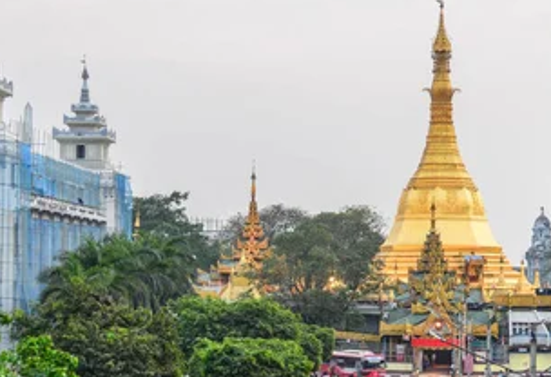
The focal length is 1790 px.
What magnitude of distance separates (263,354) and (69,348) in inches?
396

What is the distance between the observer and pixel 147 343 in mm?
61917

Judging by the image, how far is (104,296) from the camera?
68.4 metres

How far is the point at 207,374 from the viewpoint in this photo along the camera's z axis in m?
67.6

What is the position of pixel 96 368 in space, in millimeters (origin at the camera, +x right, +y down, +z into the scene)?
(-6033, 6102, 60666)

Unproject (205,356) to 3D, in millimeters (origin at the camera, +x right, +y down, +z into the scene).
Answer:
(-2676, 6438, 68680)

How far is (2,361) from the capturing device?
25606mm

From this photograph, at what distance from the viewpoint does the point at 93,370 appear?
6073 cm

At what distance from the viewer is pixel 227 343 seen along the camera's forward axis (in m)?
69.1

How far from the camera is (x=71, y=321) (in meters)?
61.6

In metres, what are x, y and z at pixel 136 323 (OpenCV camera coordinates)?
(-4.98, 4.85, 64.42)

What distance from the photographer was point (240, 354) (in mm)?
67184

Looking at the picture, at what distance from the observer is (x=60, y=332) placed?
202 ft

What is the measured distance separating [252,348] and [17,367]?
37.4 meters

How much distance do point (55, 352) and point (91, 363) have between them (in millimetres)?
31844
